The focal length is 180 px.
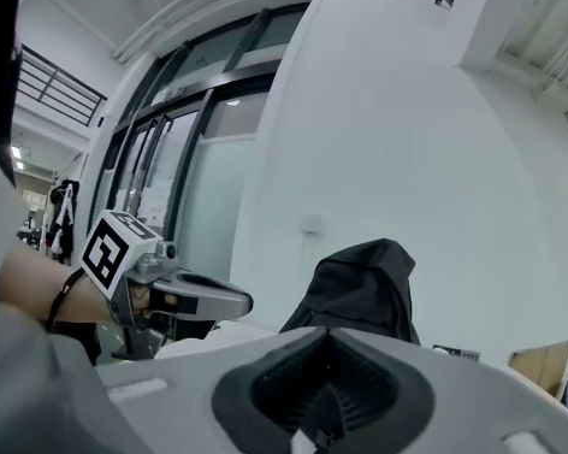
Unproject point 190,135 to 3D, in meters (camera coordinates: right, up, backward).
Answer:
(-0.879, 0.836, -1.571)

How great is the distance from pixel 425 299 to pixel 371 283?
49.3 cm

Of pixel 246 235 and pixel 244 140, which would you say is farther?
pixel 244 140

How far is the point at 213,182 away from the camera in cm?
148.5

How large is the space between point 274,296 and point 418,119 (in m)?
1.093

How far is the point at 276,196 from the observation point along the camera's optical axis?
865 mm

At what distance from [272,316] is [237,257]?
0.319 meters

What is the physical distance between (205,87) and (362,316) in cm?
233.9

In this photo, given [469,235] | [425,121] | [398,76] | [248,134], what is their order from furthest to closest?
[248,134] → [398,76] → [425,121] → [469,235]

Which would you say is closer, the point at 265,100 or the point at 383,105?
the point at 383,105

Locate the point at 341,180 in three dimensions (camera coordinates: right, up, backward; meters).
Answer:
(0.245, 0.210, -0.761)

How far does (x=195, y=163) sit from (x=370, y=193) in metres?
1.552

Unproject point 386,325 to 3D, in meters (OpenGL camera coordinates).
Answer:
(0.139, -0.138, -0.204)

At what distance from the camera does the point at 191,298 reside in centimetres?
16.4

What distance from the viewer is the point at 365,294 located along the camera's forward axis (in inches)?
11.64

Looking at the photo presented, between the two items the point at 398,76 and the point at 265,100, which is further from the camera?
the point at 265,100

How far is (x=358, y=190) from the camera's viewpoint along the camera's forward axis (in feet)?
2.384

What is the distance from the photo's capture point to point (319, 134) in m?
0.835

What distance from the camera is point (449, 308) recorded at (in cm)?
50.1

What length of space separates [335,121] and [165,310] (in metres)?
0.965

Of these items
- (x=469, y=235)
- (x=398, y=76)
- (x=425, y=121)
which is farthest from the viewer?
(x=398, y=76)

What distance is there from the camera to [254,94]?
1.543 metres

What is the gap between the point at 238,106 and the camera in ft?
5.186
